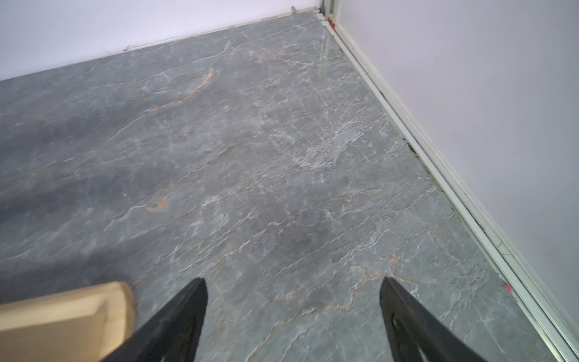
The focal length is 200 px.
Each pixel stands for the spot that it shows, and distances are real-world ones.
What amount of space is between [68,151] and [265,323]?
1.071ft

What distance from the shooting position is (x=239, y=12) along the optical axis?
0.400 meters

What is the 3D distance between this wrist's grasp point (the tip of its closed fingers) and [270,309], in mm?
113

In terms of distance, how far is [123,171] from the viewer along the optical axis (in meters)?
0.255

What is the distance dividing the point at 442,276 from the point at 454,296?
0.016 metres

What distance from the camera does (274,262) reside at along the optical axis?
0.204m

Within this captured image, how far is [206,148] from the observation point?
267mm

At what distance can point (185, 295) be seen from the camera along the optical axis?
0.280 feet

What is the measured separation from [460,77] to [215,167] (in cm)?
32.1

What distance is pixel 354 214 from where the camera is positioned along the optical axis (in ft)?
0.734

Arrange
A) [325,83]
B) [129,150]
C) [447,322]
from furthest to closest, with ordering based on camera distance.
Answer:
[325,83]
[129,150]
[447,322]

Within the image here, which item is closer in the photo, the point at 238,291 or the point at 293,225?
the point at 238,291

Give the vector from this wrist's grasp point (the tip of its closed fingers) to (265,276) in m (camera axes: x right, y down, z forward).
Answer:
(-0.026, 0.041, 0.103)

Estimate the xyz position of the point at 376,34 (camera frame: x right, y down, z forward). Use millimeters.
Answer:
(145, -222, 343)

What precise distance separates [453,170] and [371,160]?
0.097 metres

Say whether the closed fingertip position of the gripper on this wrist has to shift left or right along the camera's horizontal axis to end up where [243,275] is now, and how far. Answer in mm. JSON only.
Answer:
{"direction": "left", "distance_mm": 47}

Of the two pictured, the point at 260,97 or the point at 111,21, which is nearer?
the point at 260,97

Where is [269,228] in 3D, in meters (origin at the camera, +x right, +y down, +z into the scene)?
(-0.023, 0.053, 0.218)

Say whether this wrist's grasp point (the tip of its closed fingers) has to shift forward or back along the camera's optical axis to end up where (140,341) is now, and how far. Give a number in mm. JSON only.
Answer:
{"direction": "back", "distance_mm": 31}

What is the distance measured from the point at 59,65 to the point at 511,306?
0.707 meters

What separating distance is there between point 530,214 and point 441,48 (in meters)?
0.207

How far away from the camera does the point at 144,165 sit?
0.846 ft

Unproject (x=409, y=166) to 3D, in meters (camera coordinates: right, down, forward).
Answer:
(0.146, -0.011, 0.249)

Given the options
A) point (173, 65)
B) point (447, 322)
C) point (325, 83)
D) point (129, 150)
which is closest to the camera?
point (447, 322)

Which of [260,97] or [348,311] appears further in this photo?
[260,97]

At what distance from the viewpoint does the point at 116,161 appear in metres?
0.261

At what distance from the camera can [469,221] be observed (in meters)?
0.218
